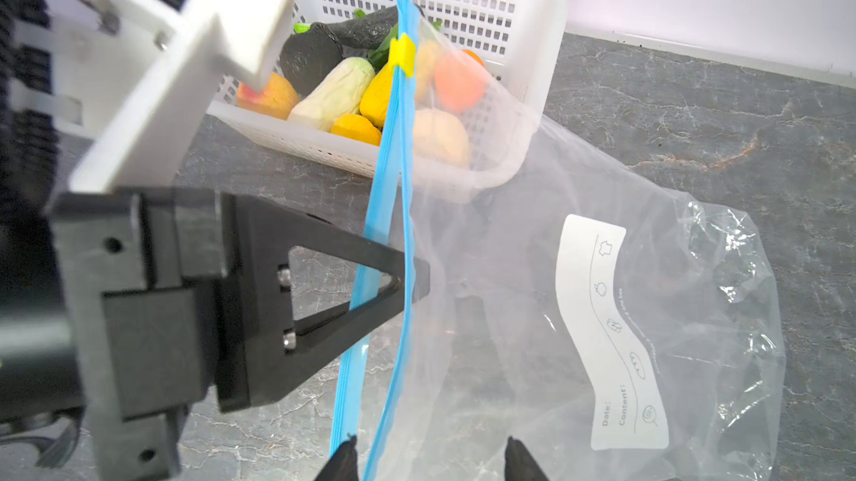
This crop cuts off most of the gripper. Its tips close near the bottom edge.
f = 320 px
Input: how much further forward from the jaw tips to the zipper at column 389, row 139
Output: 87 mm.
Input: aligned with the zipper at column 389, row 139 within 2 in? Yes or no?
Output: No.
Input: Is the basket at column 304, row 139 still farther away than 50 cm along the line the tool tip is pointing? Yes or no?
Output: No.
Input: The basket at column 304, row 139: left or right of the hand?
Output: Left.
